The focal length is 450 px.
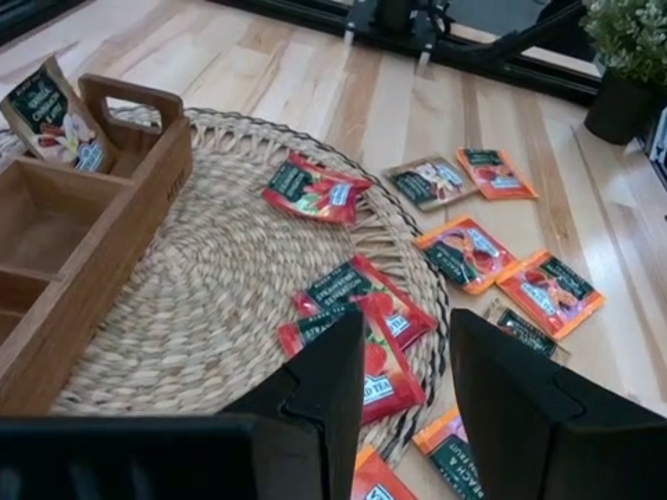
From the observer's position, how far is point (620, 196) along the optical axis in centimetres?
47.4

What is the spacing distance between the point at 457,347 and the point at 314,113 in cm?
41.9

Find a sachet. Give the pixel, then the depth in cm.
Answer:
[47,113], 28.7 cm

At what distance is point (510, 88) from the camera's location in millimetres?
614

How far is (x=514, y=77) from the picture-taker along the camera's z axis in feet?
2.02

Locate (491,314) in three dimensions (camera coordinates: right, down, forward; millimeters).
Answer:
(117, 48, 324)

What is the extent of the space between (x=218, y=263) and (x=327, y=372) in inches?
9.87

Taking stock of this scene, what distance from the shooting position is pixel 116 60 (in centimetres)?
47.8

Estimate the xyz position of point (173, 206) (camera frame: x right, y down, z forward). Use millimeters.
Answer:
(-116, -32, 338)

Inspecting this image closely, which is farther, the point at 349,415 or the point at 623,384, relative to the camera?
the point at 623,384

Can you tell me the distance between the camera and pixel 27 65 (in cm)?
44.1

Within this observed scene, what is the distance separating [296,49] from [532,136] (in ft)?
1.03

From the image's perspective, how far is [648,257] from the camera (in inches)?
15.96

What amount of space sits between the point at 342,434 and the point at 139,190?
0.798 ft

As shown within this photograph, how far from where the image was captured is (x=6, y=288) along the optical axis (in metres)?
0.23

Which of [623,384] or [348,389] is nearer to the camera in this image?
[348,389]

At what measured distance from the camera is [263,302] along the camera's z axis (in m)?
0.30

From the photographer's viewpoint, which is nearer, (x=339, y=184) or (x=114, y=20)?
(x=339, y=184)
